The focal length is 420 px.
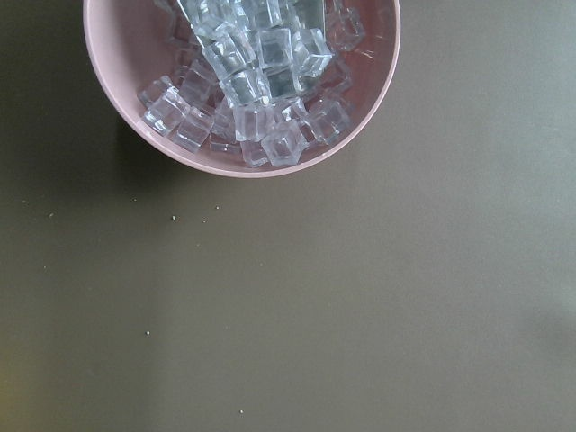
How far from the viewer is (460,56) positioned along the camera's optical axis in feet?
1.242

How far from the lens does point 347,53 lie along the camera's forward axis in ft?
1.074

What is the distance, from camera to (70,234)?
13.52 inches

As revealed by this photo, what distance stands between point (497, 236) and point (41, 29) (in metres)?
0.433

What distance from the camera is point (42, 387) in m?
0.343

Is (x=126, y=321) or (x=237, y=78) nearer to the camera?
(x=237, y=78)

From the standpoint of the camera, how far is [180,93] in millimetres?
294

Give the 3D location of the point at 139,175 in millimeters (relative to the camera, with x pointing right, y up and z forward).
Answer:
(-125, 33, 349)

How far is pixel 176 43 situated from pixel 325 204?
0.179m

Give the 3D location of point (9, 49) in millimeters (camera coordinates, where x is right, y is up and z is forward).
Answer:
(-227, 134, 336)

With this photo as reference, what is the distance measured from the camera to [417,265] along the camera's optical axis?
1.238ft

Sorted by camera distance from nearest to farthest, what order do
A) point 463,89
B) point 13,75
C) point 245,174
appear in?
point 245,174, point 13,75, point 463,89

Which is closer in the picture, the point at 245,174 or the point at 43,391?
the point at 245,174

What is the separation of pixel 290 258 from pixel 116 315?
0.154 m

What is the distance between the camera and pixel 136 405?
352 millimetres

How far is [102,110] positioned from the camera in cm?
34.5

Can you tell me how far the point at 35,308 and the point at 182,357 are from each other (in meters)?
0.126

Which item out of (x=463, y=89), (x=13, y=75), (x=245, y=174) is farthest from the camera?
(x=463, y=89)

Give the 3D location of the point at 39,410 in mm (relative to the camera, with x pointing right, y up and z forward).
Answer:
(-207, -163, 343)

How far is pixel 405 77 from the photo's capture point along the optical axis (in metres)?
0.373

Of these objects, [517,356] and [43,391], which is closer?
[43,391]

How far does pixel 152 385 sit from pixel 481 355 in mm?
297

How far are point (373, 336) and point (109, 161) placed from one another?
0.274 meters
